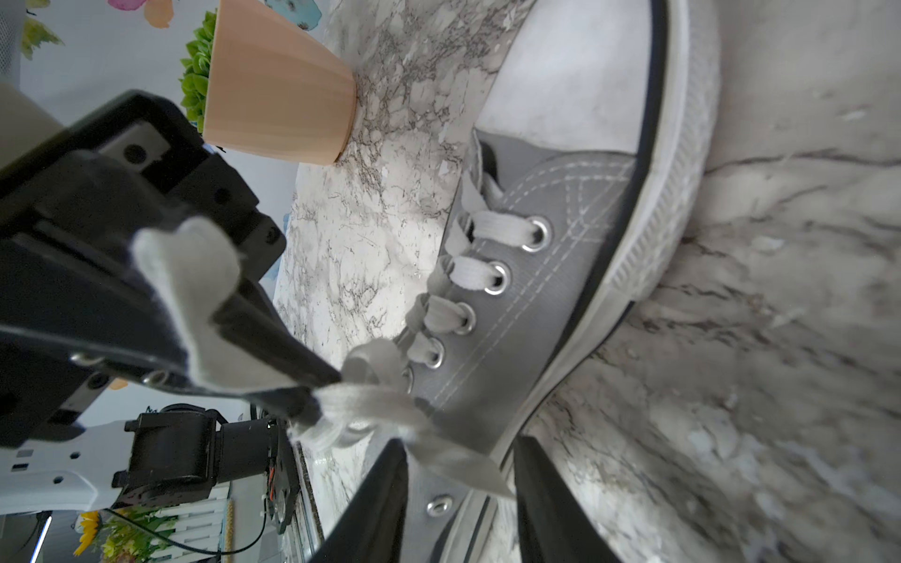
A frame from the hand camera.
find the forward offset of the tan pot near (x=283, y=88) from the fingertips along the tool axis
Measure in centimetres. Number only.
26.8
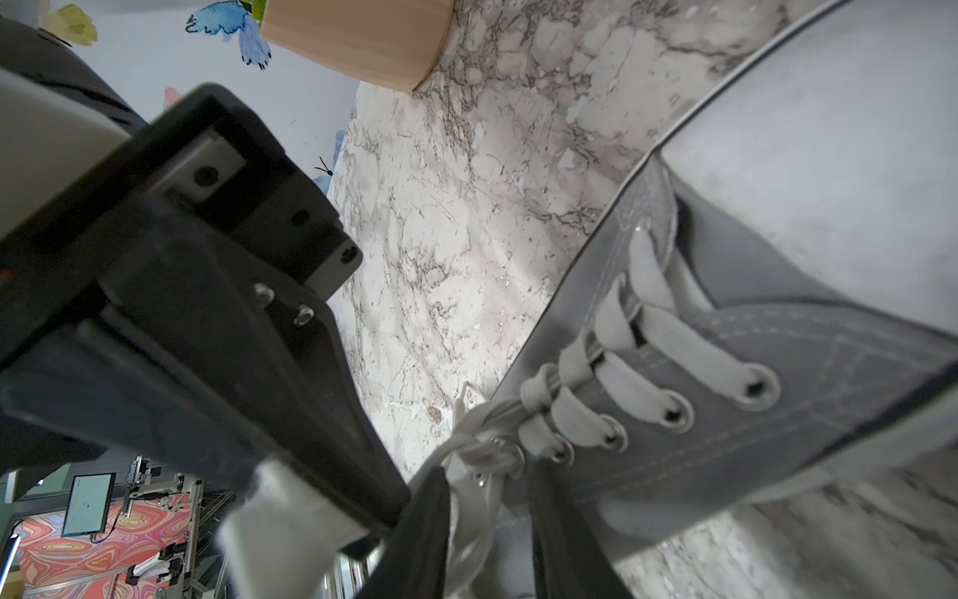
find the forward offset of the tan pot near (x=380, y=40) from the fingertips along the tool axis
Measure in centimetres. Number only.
25.8
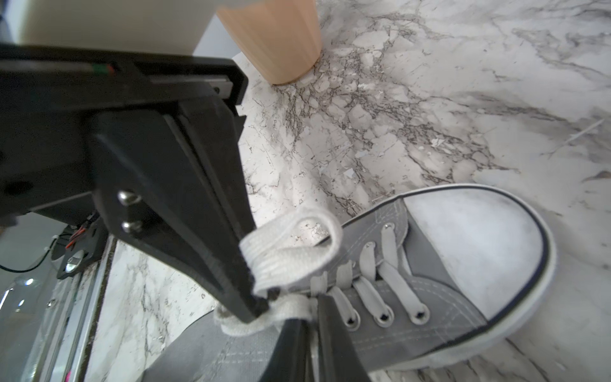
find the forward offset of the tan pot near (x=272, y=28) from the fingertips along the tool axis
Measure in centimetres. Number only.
25.9
